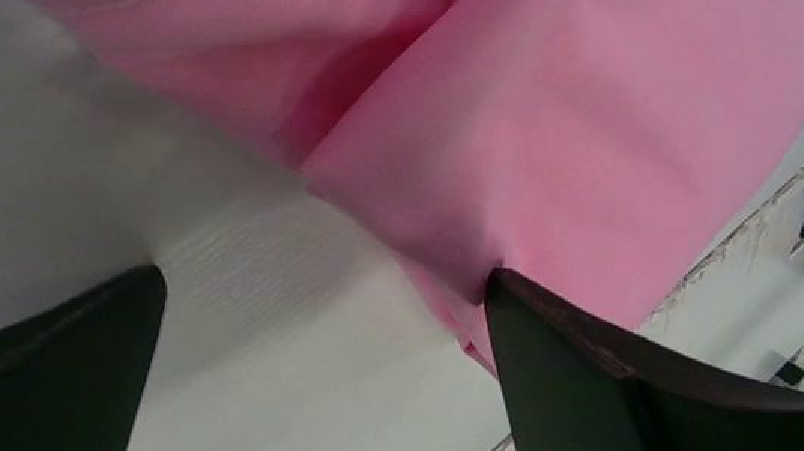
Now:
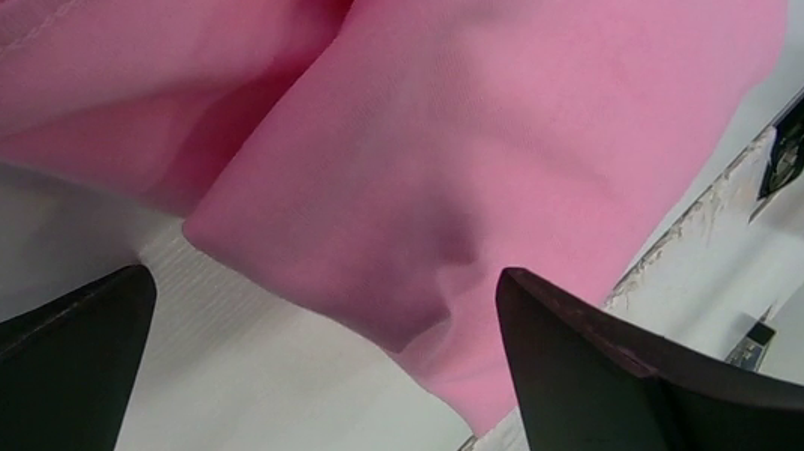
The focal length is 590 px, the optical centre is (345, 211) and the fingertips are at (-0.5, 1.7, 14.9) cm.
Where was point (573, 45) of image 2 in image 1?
[667, 32]
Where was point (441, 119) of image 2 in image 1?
[545, 85]
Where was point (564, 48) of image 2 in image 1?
[659, 34]
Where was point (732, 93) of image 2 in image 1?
[801, 105]
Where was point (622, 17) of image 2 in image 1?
[713, 10]
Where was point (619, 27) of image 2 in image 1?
[714, 18]
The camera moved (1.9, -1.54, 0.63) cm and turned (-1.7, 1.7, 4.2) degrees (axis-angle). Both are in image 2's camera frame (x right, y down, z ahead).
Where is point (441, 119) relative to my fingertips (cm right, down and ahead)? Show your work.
Match in image 1: (545, 85)
Lens distortion: small
With the camera's turn undone = (545, 85) rotated by (1.7, -1.7, -4.2) degrees = (517, 54)
Shift in x = 517 − 441 = 76 px
Pixels from centre = 517 − 345 = 172 px
Depth = (focal length × move right − pixels from centre × move ahead) ÷ shift = (590 × 1.9 − 172 × 0.63) ÷ 76 = (1121 − 108.36) ÷ 76 = 1012.64 ÷ 76 = 13.3 cm
Right of the camera = (x − centre x) × depth ÷ focal length = (441 − 345) × 13.3 ÷ 590 = 2.2 cm
Down from the camera = (y − centre y) × depth ÷ focal length = (119 − 211) × 13.3 ÷ 590 = -2.1 cm
From the fingertips = (right, down, depth) − fingertips = (2.2, -2.1, 13.3) − (-0.5, 1.7, 14.9) = (2.7, -3.8, -1.6) cm
Between the fingers? no
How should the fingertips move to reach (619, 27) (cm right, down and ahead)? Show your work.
Match in image 1: (714, 18)
Lens distortion: small
With the camera's turn undone = (714, 18) rotated by (1.7, -1.7, -4.2) degrees = (678, -24)
Shift in x = 678 − 619 = 59 px
Pixels from centre = 678 − 345 = 333 px
Depth = (focal length × move right − pixels from centre × move ahead) ÷ shift = (590 × 1.9 − 333 × 0.63) ÷ 59 = (1121 − 209.79) ÷ 59 = 911.21 ÷ 59 = 15.4 cm
Right of the camera = (x − centre x) × depth ÷ focal length = (619 − 345) × 15.4 ÷ 590 = 7.2 cm
Down from the camera = (y − centre y) × depth ÷ focal length = (27 − 211) × 15.4 ÷ 590 = -4.8 cm
From the fingertips = (right, down, depth) − fingertips = (7.2, -4.8, 15.4) − (-0.5, 1.7, 14.9) = (7.7, -6.5, 0.5) cm
Between the fingers? no
